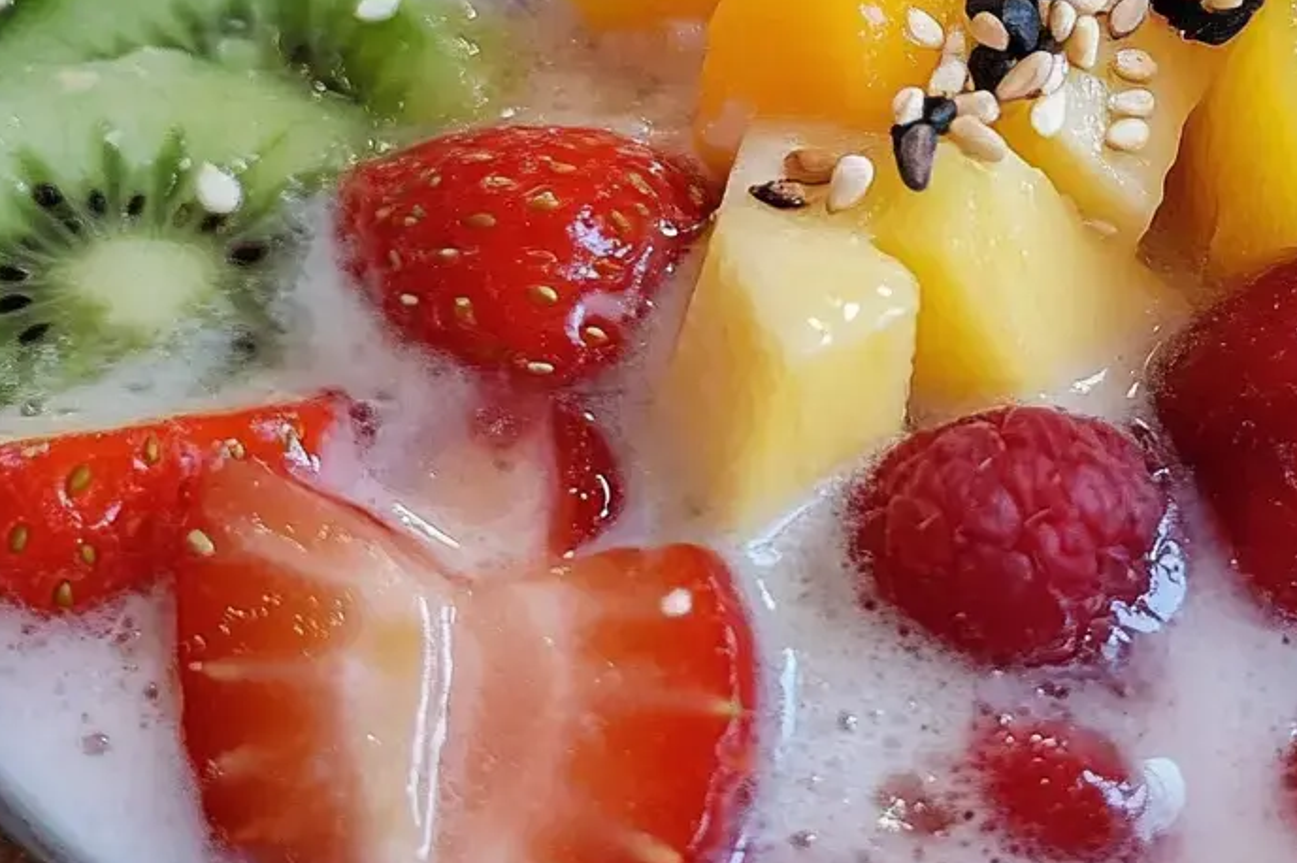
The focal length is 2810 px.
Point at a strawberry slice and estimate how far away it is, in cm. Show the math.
Location: (457, 747)
Edges: (178, 662), (738, 835)
Size in pixels = sqrt((738 - 178)**2 + (835 - 662)**2) = 586 px
True size ~ 3.3 cm
Distance = focal length * true size / size in pixels = 2810 * 3.3 / 586 = 15.8 cm
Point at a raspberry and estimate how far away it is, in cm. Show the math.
Location: (1013, 534)
Edges: (854, 534), (1158, 534)
Size in pixels = 1158 - 854 = 304 px
True size ~ 1.8 cm
Distance = focal length * true size / size in pixels = 2810 * 1.8 / 304 = 16.6 cm
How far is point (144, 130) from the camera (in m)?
0.185
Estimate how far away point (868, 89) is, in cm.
17.6
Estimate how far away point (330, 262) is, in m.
0.183
